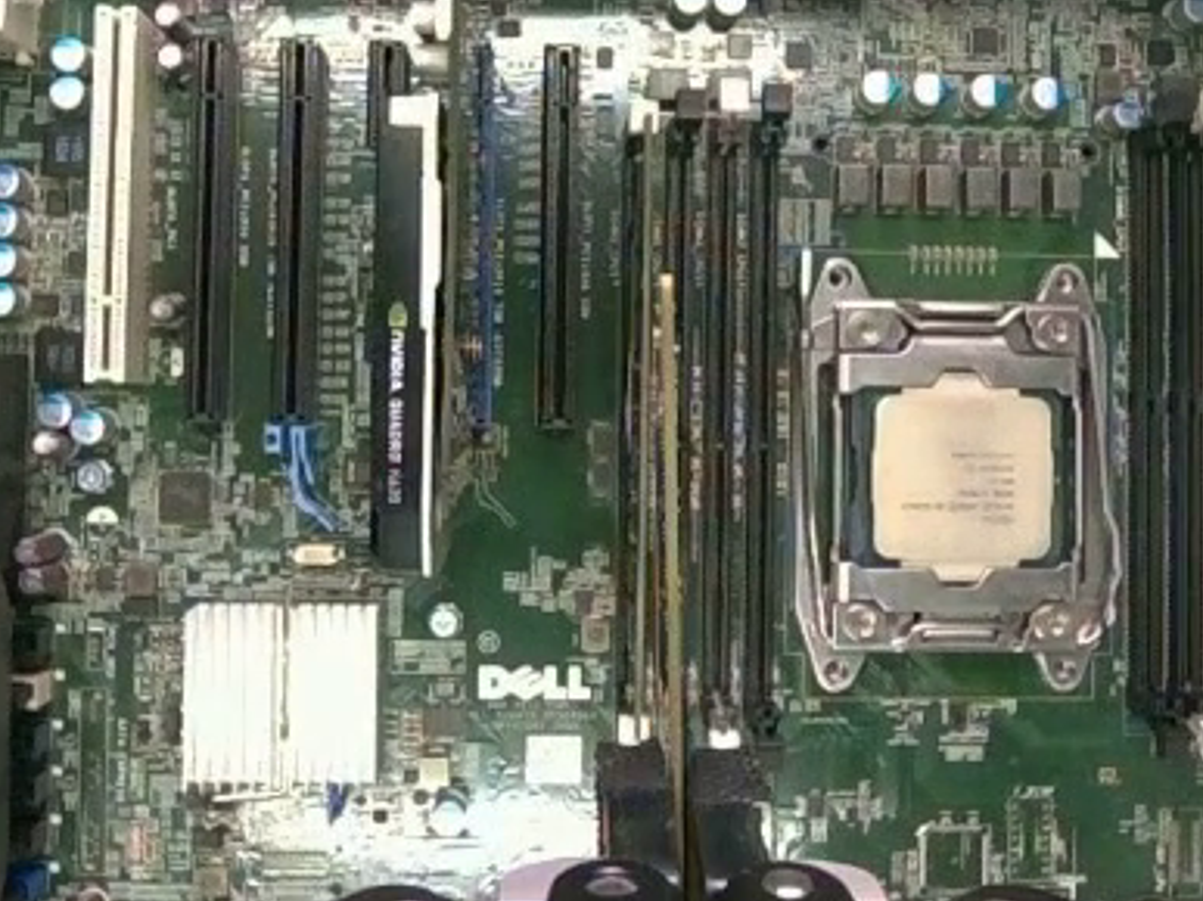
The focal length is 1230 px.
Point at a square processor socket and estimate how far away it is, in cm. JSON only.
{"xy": [965, 467], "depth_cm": 28.9}
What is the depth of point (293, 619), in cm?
28.0
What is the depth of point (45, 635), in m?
0.281
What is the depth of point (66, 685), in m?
0.285
